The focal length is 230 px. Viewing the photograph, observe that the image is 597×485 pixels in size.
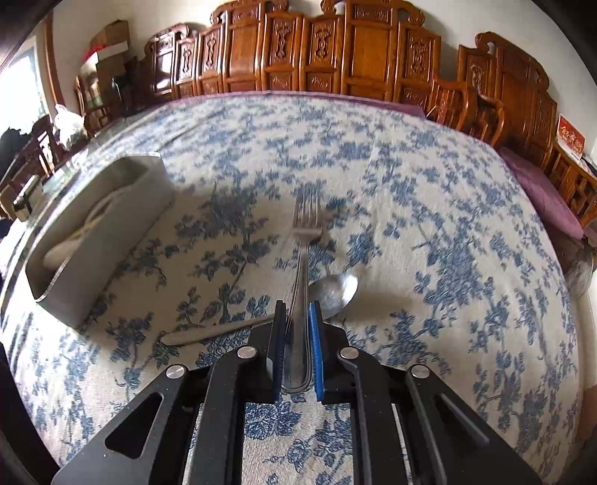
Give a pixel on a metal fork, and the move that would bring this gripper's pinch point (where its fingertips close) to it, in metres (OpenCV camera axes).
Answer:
(304, 239), offset (0.005, -0.047, 0.066)

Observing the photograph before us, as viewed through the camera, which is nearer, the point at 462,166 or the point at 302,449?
the point at 302,449

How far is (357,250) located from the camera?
0.612ft

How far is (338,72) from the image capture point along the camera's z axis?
0.874 metres

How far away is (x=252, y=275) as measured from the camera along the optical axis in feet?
0.573

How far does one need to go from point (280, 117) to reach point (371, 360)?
17.56 inches

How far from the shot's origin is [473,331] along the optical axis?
13.4 centimetres

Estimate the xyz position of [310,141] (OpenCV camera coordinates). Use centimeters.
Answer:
(2.0, -16.7, 31.9)

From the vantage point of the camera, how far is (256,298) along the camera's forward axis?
162 millimetres

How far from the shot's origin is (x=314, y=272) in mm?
174

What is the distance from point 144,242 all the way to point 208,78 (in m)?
1.448

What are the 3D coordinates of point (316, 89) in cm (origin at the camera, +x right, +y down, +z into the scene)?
(10.0, -84.0, 97.3)

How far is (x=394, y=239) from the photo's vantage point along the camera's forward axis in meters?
0.194

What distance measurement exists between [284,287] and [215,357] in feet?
0.232

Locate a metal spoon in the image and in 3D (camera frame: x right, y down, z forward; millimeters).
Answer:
(334, 291), at (26, 28, 159)

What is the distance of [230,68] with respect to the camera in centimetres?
99.5

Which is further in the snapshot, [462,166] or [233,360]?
[462,166]

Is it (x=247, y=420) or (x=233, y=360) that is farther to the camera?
(x=247, y=420)

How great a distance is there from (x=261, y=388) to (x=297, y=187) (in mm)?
211
